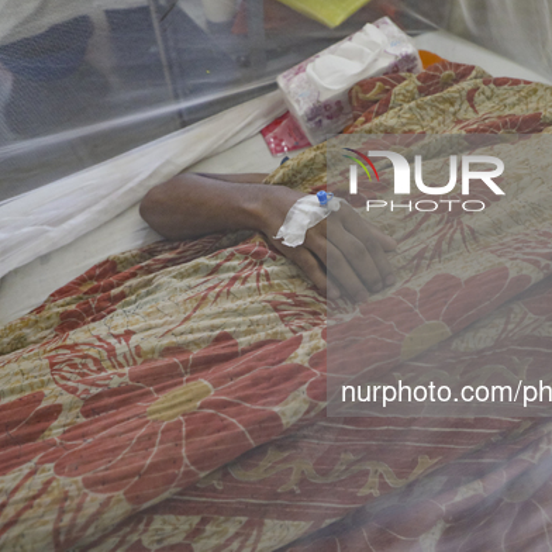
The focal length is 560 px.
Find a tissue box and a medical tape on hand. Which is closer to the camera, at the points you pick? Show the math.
Tissue box: at (341, 73), depth: about 80.8 cm
Medical tape on hand: at (306, 217), depth: about 56.0 cm
Compare the depths: 56.0 < 80.8
Answer: medical tape on hand
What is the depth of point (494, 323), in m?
0.483
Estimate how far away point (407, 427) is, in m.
0.457
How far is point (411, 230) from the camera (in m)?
0.545
